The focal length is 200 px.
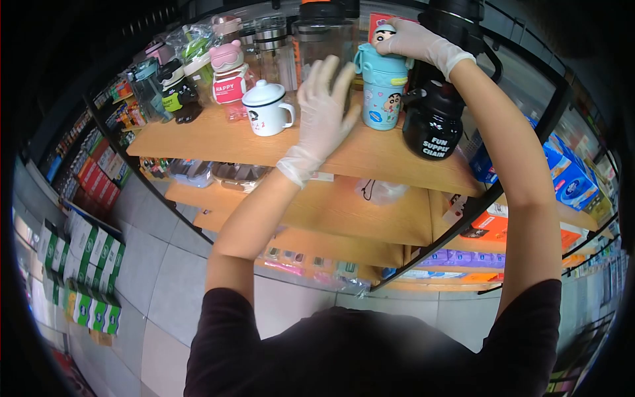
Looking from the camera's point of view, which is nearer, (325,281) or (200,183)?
(200,183)

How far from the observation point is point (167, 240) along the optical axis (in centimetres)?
138.2

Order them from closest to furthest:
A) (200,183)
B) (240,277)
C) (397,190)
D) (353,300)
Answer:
1. (240,277)
2. (397,190)
3. (200,183)
4. (353,300)

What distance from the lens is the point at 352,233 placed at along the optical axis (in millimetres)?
588

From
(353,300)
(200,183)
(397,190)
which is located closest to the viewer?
(397,190)

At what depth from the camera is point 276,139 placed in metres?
0.396

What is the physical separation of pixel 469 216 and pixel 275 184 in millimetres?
412

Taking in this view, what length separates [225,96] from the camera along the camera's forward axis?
1.141 ft

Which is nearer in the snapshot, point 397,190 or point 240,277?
point 240,277

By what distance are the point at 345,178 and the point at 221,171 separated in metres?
0.443

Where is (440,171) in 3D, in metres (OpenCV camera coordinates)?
(0.220, -0.060, 0.335)

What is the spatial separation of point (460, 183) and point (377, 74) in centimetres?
25.3

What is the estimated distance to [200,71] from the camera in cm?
38.0

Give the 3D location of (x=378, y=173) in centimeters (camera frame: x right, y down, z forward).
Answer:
(9.7, -5.3, 35.0)

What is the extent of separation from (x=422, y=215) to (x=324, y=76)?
51.0 centimetres

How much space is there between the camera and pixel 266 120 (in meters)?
0.359

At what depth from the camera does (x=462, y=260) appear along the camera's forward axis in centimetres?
68.6

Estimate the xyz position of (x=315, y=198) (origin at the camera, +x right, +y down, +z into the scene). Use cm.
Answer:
(-2.8, -1.4, 65.5)

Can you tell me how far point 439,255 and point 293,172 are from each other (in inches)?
27.05

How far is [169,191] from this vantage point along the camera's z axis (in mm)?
655

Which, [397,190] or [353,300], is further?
[353,300]

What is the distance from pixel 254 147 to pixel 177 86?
0.301 metres

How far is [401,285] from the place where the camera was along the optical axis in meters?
1.257
